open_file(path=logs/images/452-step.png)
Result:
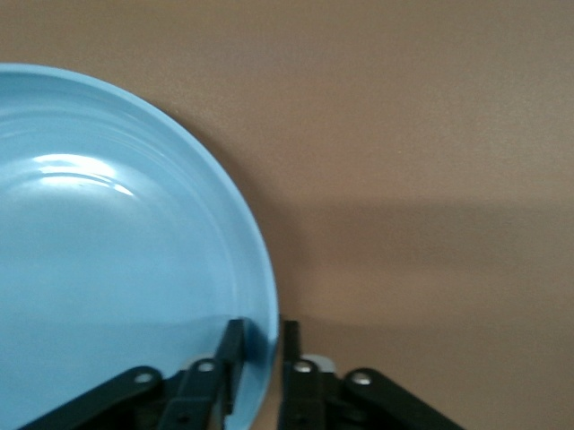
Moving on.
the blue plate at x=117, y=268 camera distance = 15.9 cm
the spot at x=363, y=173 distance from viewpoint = 15.7 cm
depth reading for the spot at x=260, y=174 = 15.8 cm
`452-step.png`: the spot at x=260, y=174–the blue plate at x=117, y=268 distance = 7.9 cm
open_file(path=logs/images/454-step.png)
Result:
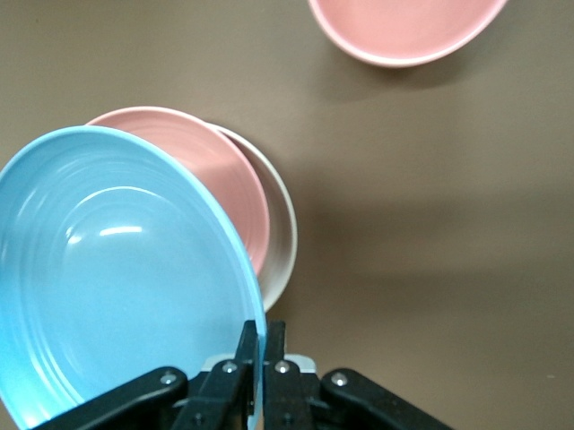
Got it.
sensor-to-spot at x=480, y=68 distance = 26.9 cm
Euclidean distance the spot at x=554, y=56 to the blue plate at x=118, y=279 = 33.1 cm
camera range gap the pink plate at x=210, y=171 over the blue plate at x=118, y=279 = 14.6 cm
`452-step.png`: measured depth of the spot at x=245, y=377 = 15.1 cm
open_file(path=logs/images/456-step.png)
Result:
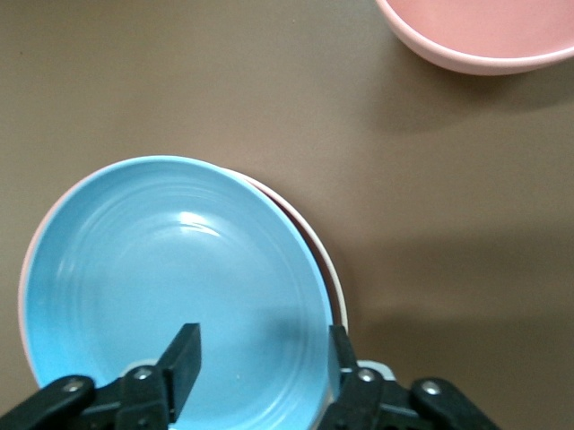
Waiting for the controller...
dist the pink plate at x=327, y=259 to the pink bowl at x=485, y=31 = 15.3 cm
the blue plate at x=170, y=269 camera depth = 22.7 cm
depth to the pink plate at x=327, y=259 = 20.5 cm
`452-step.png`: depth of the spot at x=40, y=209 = 15.6 cm
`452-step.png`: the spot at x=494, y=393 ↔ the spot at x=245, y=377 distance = 12.2 cm
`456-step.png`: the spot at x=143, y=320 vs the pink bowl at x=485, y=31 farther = the spot at x=143, y=320
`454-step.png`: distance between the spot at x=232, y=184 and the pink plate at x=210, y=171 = 2.2 cm
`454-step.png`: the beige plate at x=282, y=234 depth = 30.9 cm
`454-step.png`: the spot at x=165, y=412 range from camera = 10.4 cm
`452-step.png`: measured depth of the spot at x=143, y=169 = 15.1 cm
